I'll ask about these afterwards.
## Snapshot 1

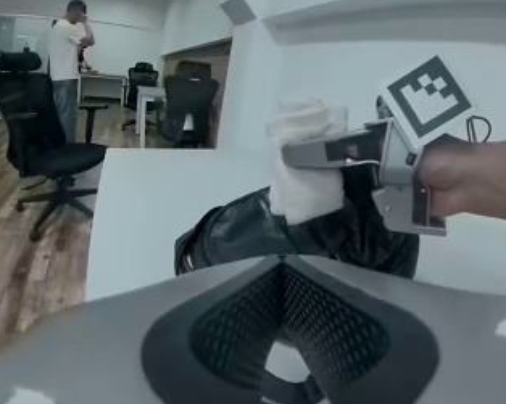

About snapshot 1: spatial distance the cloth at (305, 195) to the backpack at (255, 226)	0.15 metres
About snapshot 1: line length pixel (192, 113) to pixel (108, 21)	4.46 metres
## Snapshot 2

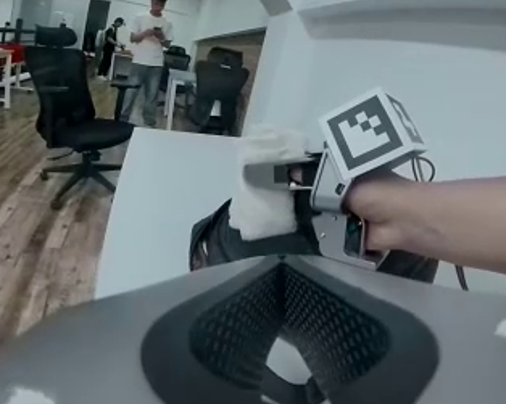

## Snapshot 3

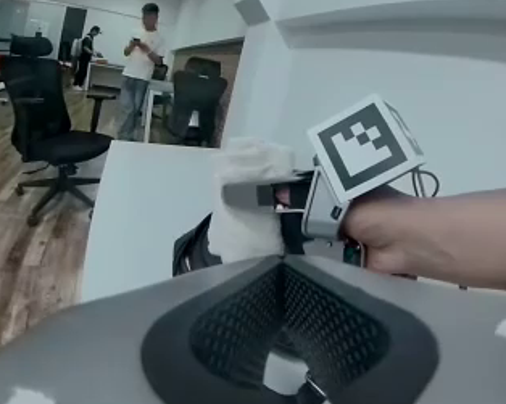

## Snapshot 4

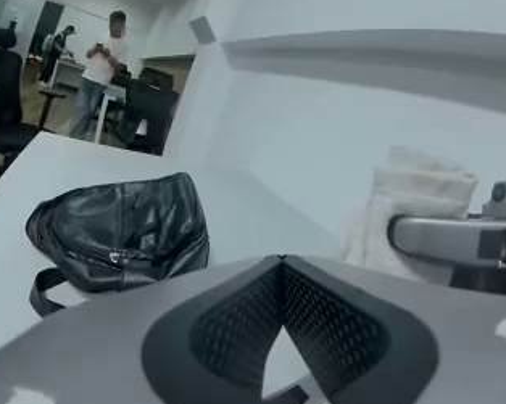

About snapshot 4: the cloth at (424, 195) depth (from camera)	0.15 metres
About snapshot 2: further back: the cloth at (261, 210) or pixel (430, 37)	pixel (430, 37)
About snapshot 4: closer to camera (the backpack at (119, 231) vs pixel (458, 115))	the backpack at (119, 231)
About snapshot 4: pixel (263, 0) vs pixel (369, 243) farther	pixel (263, 0)
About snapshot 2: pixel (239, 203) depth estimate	0.32 metres
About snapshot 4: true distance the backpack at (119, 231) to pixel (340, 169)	0.76 metres
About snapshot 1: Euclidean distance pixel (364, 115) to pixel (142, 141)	2.43 metres
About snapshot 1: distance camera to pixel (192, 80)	2.03 metres
